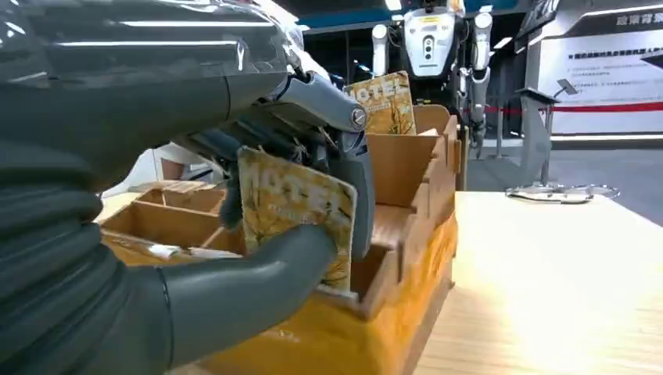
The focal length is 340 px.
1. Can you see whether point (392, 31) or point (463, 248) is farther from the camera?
Point (392, 31), by depth.
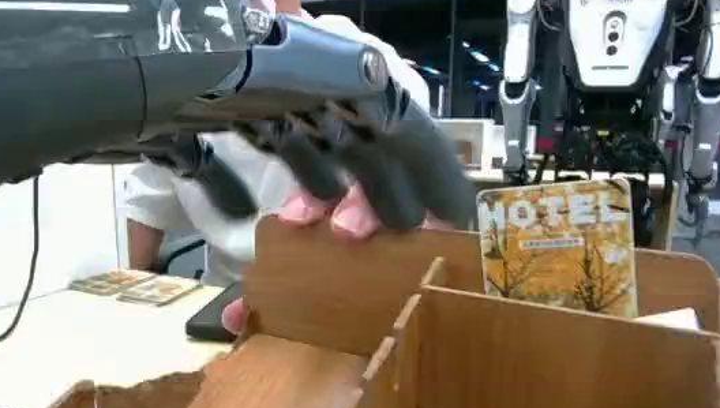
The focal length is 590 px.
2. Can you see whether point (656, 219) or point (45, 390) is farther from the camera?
Point (656, 219), by depth.
